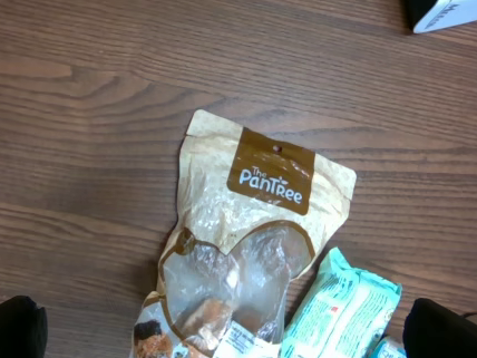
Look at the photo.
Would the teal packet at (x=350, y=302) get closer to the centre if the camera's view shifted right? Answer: Yes.
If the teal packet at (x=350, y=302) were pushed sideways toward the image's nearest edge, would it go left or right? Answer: Right.
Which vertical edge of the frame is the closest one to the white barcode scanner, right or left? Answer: Right.
